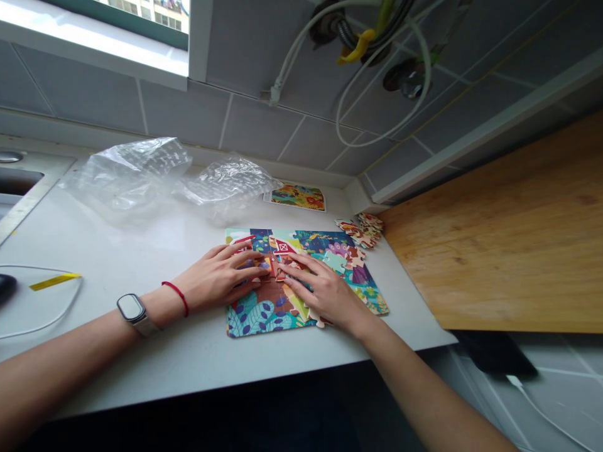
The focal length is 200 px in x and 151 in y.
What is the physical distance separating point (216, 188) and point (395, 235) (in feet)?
1.565

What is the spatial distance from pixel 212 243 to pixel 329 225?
0.296m

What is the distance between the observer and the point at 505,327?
1.352 feet

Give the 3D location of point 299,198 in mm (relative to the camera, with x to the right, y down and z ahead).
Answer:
(-8, -96, 525)

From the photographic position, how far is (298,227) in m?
0.463

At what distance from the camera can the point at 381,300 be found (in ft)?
1.435

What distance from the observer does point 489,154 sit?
453 mm

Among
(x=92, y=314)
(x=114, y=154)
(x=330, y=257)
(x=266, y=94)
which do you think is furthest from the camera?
(x=330, y=257)

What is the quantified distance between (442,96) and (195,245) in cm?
60.2

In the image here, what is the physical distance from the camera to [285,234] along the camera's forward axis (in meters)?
0.427

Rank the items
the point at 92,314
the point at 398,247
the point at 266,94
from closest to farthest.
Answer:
the point at 92,314
the point at 266,94
the point at 398,247

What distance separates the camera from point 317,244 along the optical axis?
0.457 m

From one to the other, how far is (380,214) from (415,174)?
0.529 feet

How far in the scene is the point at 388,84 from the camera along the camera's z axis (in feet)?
1.206

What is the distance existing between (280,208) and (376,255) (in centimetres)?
27.6

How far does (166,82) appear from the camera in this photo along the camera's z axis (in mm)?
267

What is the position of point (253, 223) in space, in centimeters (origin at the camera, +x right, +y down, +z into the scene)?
(-10.6, -0.7, 41.2)

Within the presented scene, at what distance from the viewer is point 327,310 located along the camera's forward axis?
30.9 cm

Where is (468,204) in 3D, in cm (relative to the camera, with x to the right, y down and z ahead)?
(33.0, -5.9, 46.8)

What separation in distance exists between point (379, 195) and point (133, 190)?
21.82 inches

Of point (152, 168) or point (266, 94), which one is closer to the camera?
point (152, 168)

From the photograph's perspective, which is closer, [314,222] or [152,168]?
[152,168]

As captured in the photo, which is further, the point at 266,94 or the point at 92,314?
the point at 266,94
